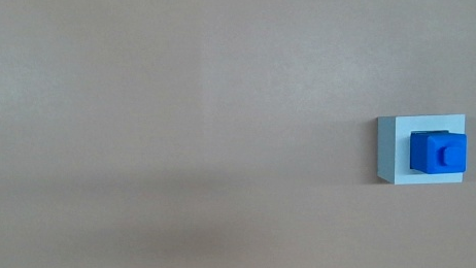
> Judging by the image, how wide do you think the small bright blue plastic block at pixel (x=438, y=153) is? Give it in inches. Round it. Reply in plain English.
In reality, the small bright blue plastic block at pixel (x=438, y=153) is 3 in wide.
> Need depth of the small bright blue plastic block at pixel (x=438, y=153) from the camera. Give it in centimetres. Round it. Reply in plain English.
The camera sees the small bright blue plastic block at pixel (x=438, y=153) at a depth of 47 cm.
